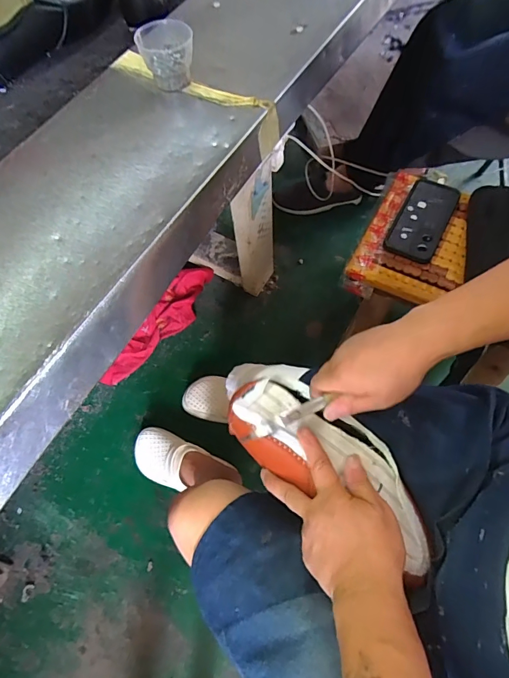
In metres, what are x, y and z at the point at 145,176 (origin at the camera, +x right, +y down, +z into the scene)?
(-0.116, -0.173, 0.424)

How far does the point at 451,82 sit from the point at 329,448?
2.606ft

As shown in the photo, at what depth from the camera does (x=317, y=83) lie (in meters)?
0.564

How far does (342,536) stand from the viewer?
0.352 meters

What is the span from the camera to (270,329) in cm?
114.3

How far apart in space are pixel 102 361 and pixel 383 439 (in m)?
0.304

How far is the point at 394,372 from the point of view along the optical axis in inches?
14.93

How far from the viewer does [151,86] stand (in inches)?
18.75

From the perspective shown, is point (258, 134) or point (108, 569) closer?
point (258, 134)

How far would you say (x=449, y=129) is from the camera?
0.837 metres

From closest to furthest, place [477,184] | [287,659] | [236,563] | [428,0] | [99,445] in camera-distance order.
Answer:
[287,659], [236,563], [99,445], [477,184], [428,0]

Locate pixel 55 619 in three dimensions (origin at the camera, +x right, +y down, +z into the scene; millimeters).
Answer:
(-431, 609, 862)

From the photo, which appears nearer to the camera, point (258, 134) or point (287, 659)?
point (287, 659)

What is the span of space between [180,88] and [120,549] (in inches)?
36.40

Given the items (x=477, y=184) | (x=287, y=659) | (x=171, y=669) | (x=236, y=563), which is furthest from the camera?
(x=477, y=184)

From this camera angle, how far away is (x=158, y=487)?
3.160 ft

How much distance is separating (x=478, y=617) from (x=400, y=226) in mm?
545

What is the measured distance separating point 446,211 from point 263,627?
0.660 m

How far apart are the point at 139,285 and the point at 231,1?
54.6 cm

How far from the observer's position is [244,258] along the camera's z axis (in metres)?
0.977

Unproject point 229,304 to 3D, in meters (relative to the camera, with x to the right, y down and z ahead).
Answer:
(-0.072, -0.101, 1.171)

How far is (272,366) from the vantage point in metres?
0.559

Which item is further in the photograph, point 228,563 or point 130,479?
point 130,479
